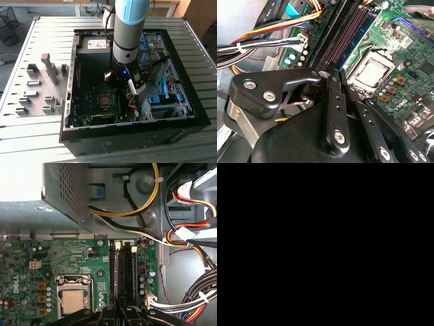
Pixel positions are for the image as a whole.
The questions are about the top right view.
Camera-to-blue ram stick at (356, 38) range?
6.0 in
Camera-to-point at (341, 25) range?
6.1 in
Camera-to-point at (360, 118) range?
3.5 in
Camera-to-point at (425, 120) range?
8.9 in
Camera-to-point at (323, 152) range?
2.4 in
Camera-to-point at (373, 103) range?
4.8 in
Compute the depth of the point at (429, 53) in camera coordinates.
7.0 in
Is the point at (383, 35) out past 3.1 in from the camera?
Yes
